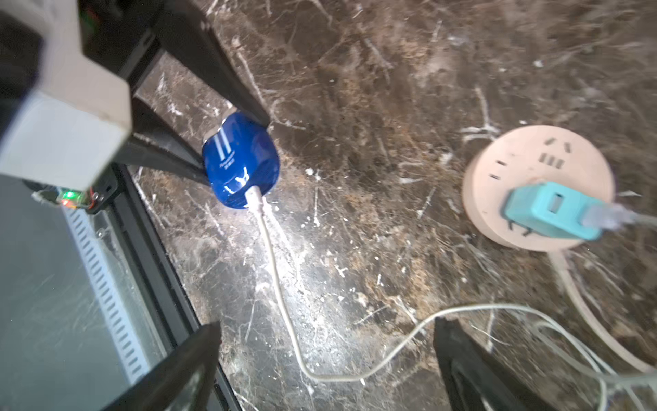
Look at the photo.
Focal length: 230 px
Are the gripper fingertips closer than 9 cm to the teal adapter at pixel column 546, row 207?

no

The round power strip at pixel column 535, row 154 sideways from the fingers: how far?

right by 17.5 cm

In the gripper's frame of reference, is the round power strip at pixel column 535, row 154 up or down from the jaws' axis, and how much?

up by 3.6 cm

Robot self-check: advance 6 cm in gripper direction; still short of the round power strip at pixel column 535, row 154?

yes

